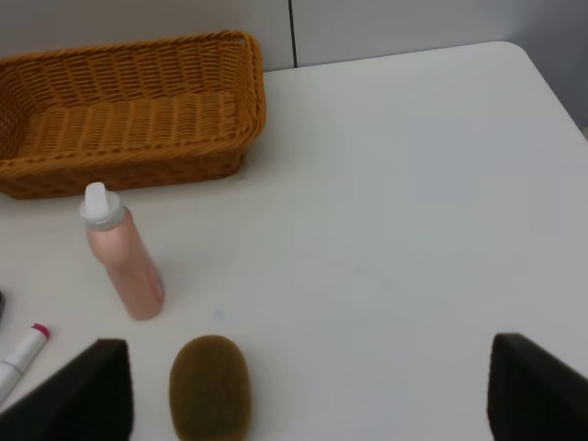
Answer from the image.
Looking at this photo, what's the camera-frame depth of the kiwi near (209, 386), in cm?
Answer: 36.6 cm
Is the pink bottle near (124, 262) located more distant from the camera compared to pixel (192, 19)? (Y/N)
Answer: N
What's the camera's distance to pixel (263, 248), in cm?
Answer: 48.2 cm
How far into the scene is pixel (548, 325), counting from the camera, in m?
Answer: 0.411 m
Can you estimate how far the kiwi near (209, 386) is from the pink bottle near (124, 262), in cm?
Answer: 10.4 cm
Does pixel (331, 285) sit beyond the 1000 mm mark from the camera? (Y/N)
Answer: N
